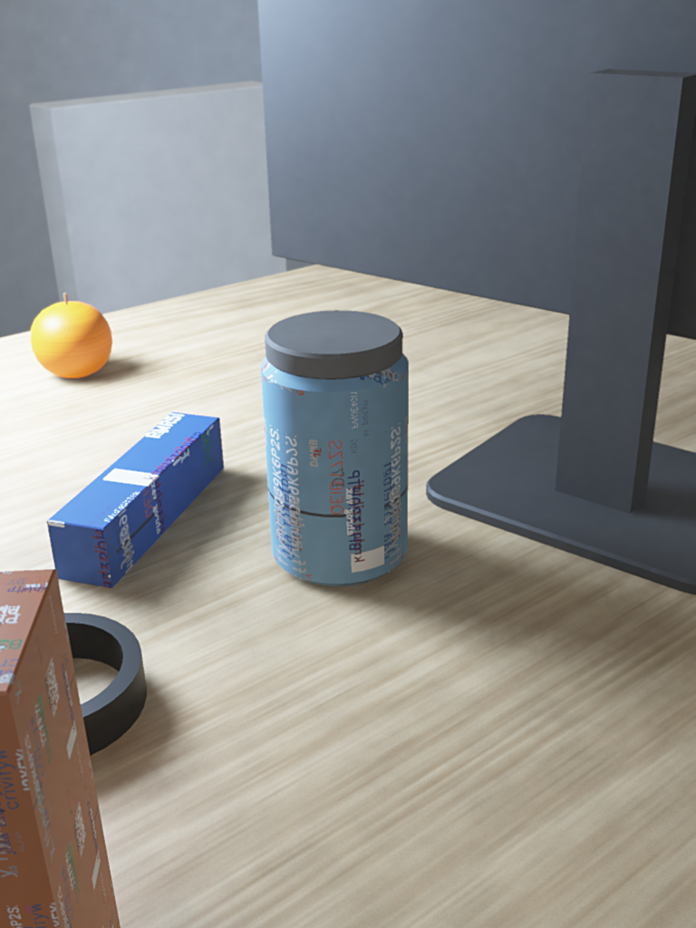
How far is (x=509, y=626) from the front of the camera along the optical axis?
573 millimetres

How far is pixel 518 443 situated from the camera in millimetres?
763

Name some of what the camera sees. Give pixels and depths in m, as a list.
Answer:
- box (135, 499): 0.630 m

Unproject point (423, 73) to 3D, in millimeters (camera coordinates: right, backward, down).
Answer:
(50, -670, -259)

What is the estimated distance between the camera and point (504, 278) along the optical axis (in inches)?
27.13

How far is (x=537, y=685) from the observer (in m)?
0.526

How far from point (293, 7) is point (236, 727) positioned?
50.3 cm

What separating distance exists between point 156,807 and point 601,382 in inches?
14.69

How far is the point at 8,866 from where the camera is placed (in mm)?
292

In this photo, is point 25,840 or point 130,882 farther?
point 130,882

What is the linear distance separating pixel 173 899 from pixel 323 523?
23.4 centimetres

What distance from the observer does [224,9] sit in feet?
11.302

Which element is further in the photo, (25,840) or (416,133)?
(416,133)

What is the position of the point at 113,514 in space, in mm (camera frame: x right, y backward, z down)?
(-142, -611, 31)

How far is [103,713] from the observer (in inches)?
19.04

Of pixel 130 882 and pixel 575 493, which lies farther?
pixel 575 493

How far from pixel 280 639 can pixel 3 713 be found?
1.005 feet

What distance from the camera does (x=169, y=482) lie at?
671mm
